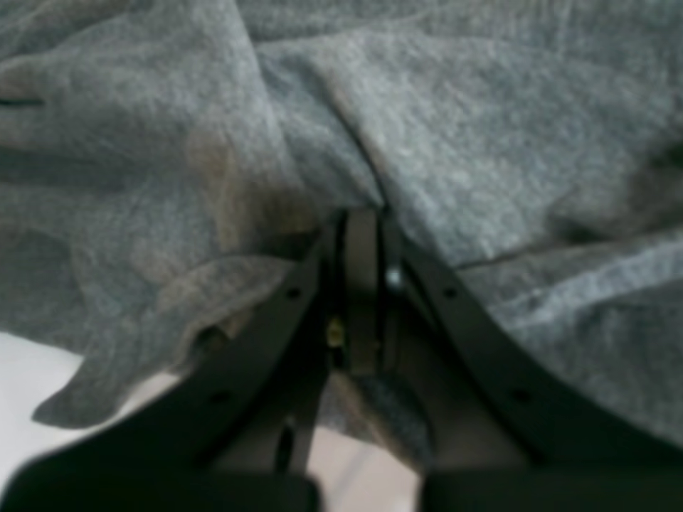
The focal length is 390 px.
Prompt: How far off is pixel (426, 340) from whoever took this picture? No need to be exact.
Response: 0.08 m

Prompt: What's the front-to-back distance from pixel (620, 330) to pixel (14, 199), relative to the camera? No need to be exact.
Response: 0.06 m

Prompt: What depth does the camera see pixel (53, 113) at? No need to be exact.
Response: 0.16 m

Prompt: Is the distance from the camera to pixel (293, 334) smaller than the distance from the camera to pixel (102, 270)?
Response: yep

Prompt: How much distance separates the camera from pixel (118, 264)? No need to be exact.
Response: 0.15 m

